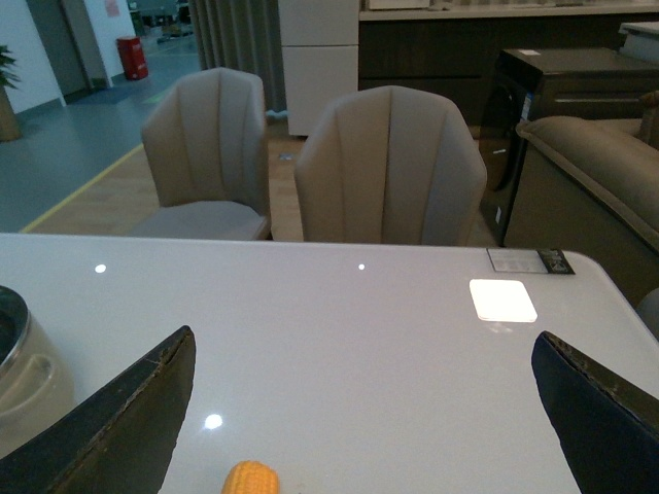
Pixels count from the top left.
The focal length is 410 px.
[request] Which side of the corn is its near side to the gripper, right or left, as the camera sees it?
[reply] right
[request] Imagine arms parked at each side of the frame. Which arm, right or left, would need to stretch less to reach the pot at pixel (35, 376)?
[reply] left
